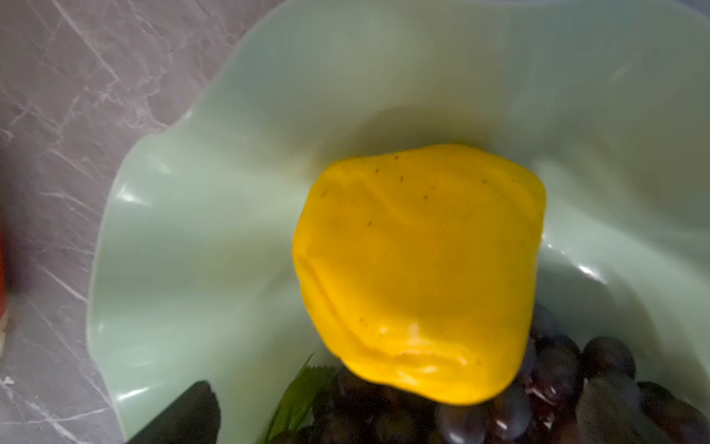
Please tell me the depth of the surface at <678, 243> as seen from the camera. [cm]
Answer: Roughly 9.8 cm from the viewpoint.
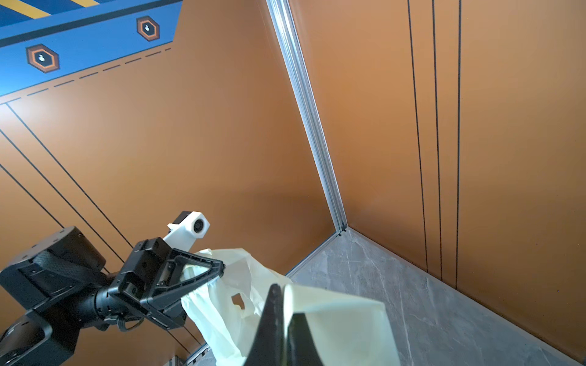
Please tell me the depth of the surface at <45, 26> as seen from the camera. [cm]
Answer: Roughly 39.5 cm from the viewpoint.
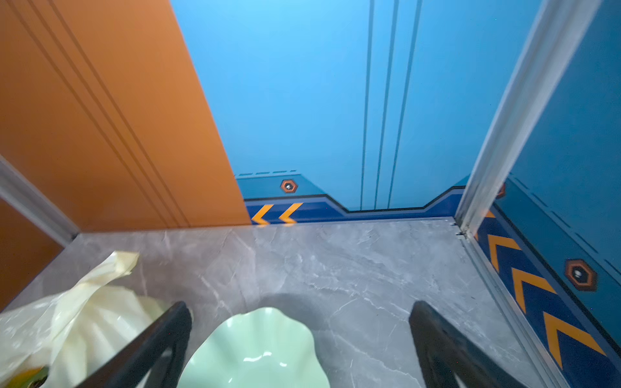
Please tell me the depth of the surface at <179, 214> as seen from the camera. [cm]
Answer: Roughly 66.0 cm from the viewpoint.
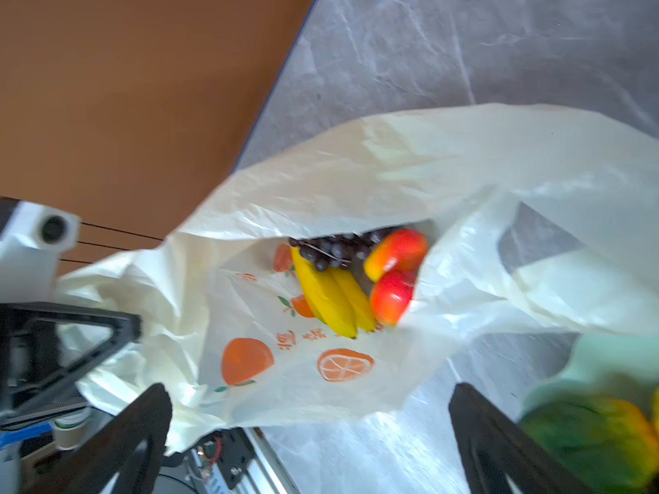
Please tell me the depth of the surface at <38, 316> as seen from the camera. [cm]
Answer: Roughly 17.4 cm from the viewpoint.
